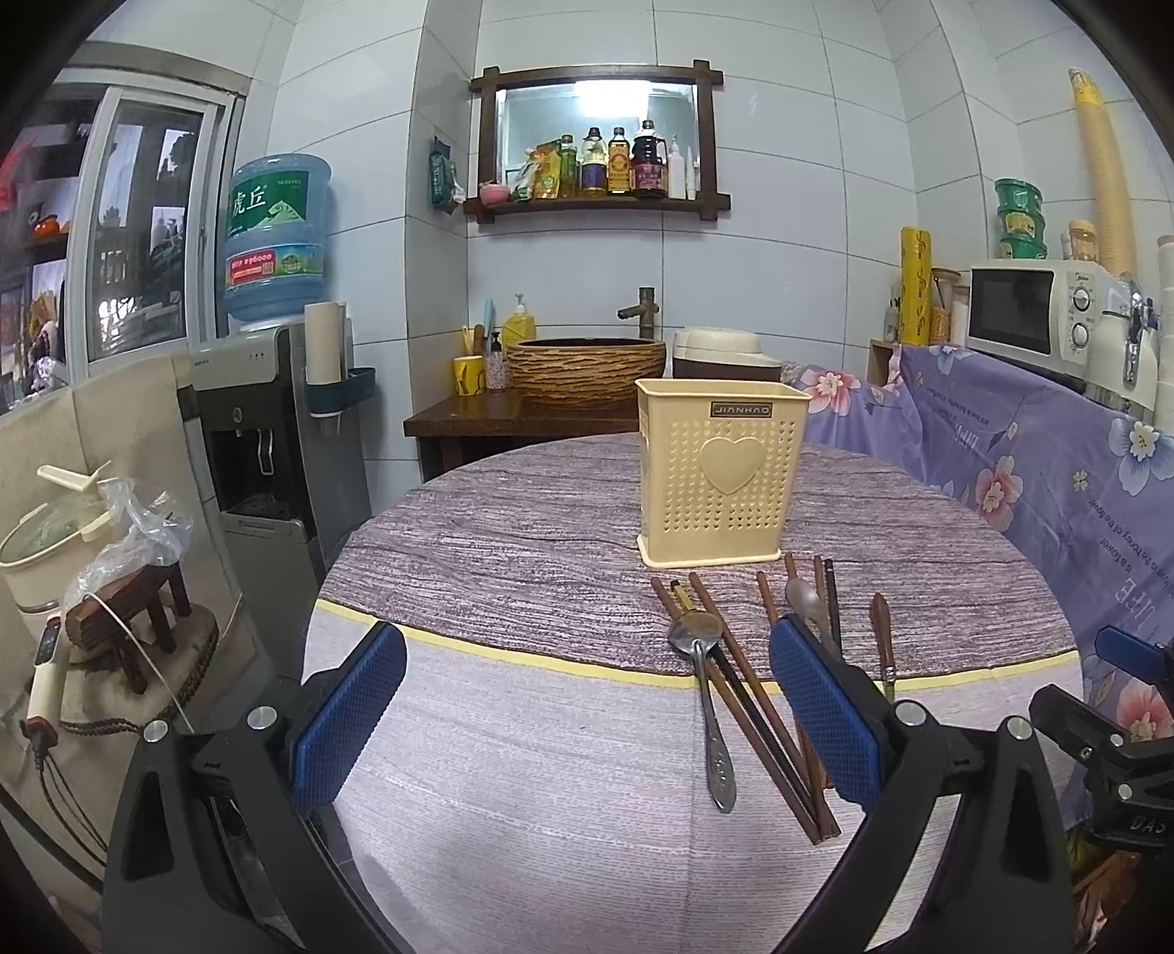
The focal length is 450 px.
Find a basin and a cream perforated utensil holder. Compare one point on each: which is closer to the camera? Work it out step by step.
Basin: at (587, 366), depth: about 89.9 cm
Cream perforated utensil holder: at (720, 478), depth: about 35.5 cm
Depths: 35.5 < 89.9
Answer: cream perforated utensil holder
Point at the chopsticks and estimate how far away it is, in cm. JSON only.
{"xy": [763, 704], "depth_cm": 23.6}
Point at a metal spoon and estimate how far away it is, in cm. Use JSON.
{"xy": [706, 690], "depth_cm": 24.5}
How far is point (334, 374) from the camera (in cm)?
77.8
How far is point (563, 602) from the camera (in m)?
0.34
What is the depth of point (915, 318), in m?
0.94
